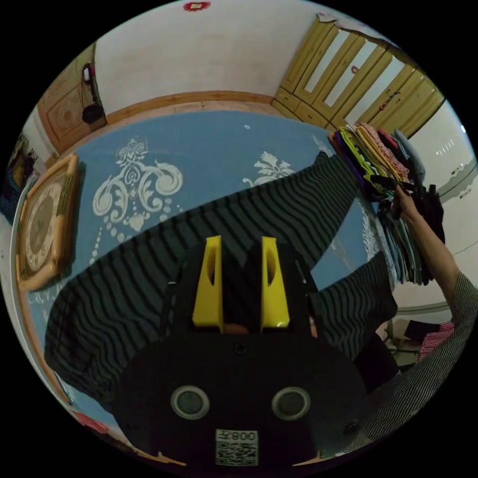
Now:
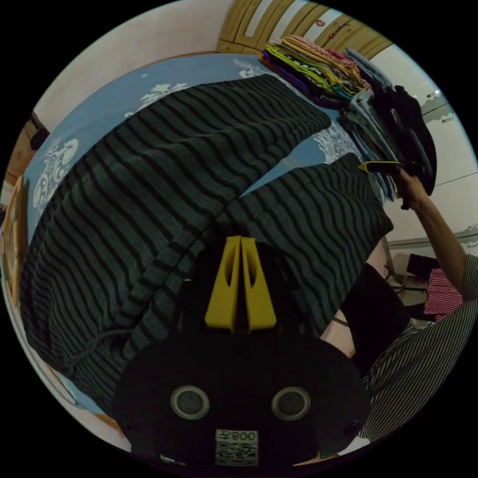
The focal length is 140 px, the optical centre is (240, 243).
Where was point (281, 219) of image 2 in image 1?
[341, 309]
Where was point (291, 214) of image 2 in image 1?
[346, 306]
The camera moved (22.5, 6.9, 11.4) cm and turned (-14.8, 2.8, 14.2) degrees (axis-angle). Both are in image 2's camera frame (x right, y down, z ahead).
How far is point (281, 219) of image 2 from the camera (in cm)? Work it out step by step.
In image 1: (341, 309)
Lens distortion: too large to triangulate
Estimated depth ≈ 23.5 cm
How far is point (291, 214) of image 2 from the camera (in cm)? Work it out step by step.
In image 1: (346, 306)
Lens distortion: too large to triangulate
Estimated depth ≈ 23.8 cm
